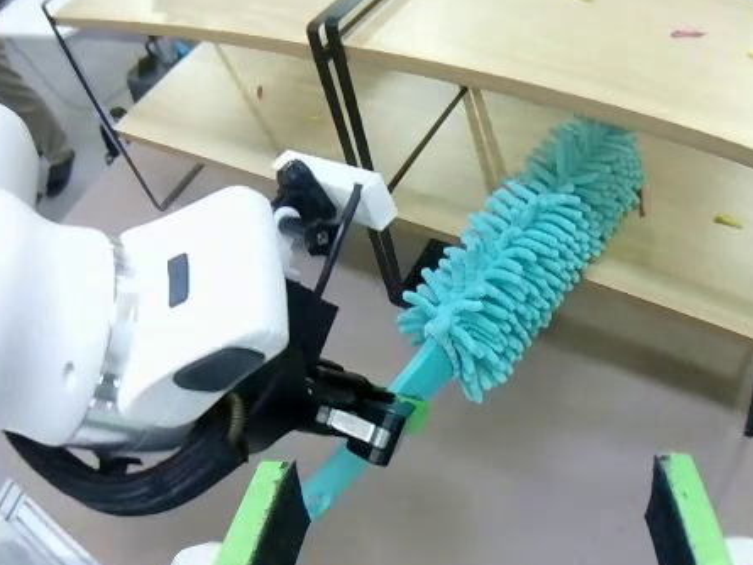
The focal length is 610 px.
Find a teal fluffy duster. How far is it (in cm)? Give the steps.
Position in the image: (496, 288)
Endpoints: (481, 211), (573, 284)
Size in the image = √((573 − 481)² + (284 − 211)²) = 117 px
Real size ≈ 8.6 cm
Depth = focal length × real size / size in the image = 610 × 8.6 / 117 = 44.8 cm
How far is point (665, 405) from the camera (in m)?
0.602
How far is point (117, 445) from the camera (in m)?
0.210
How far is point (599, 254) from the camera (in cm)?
51.0
